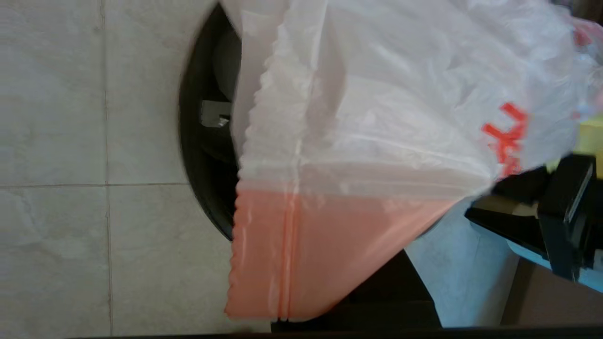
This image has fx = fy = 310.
> Which object lies further away from the lens, point [185, 289] or point [16, 114]?
point [185, 289]
> distance camera point [33, 204]
In inches, please. Leave out the unit.
15.5
> How far into the scene is point [149, 217], counting from the camera? In inches, please. Leave out the unit.
18.0
> Give me the range from the camera to point [81, 267]. In inches, please. Leave out the unit.
17.0
